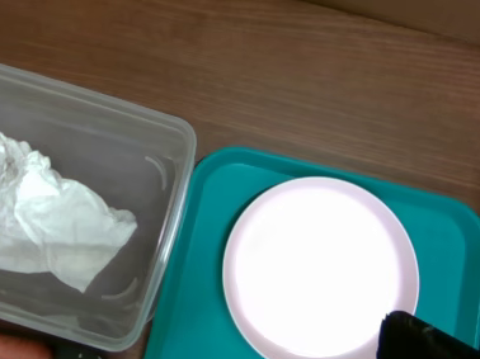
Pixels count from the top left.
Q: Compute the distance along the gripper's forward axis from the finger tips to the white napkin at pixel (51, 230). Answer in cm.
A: Approximately 24.7cm.
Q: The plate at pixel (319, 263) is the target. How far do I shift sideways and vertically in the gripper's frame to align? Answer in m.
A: Move the gripper 0.133m to the right and 0.180m down.
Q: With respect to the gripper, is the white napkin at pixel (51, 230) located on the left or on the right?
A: Left!
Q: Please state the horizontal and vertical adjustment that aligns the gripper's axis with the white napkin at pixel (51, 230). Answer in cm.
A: Shift 12.1cm to the left and 13.4cm down.
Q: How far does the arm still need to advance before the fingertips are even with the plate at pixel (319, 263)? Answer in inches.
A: Roughly 10.2in.
